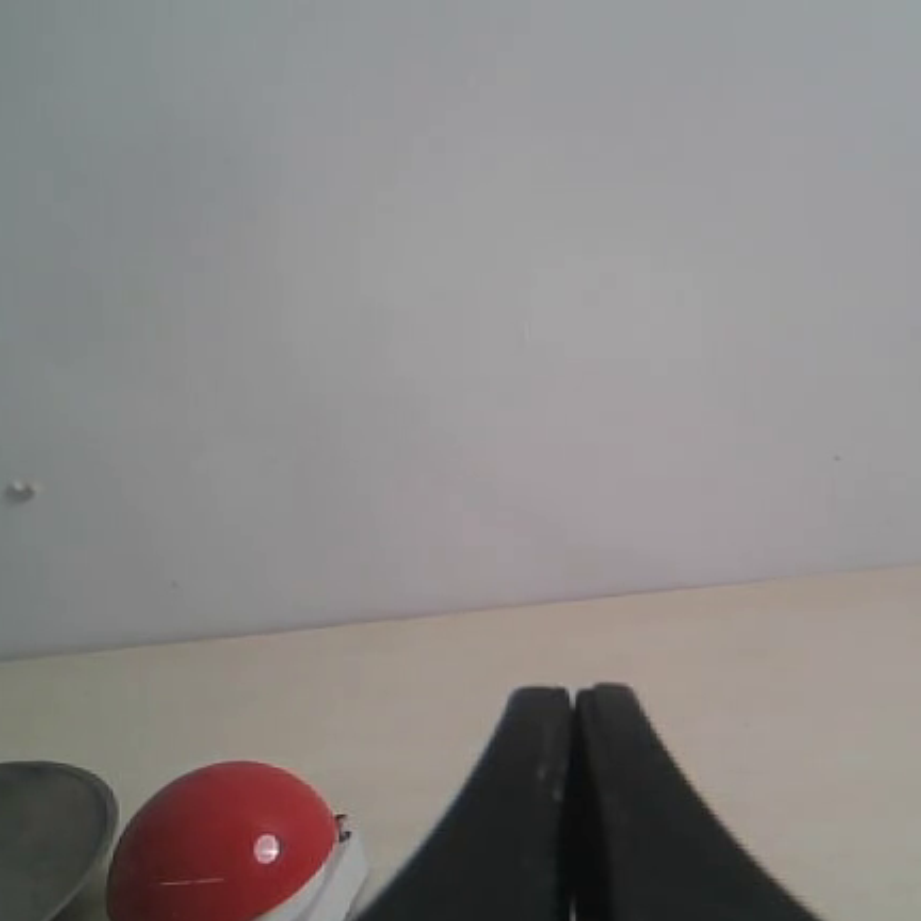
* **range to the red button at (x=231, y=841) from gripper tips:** 13.3 in
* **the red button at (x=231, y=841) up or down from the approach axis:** down
